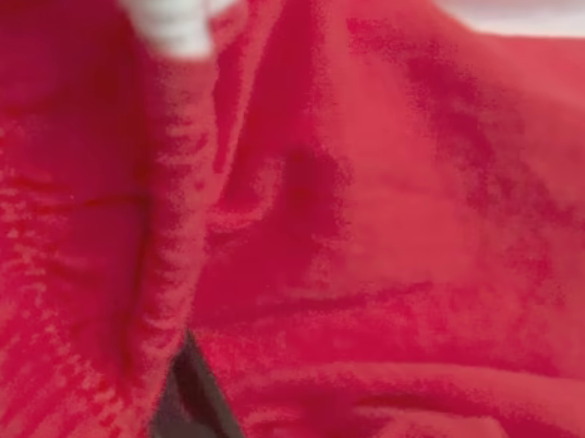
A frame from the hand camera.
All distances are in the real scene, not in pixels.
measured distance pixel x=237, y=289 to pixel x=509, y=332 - 4.2 cm
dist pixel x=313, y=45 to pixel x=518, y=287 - 4.7 cm
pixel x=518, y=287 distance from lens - 11.8 cm
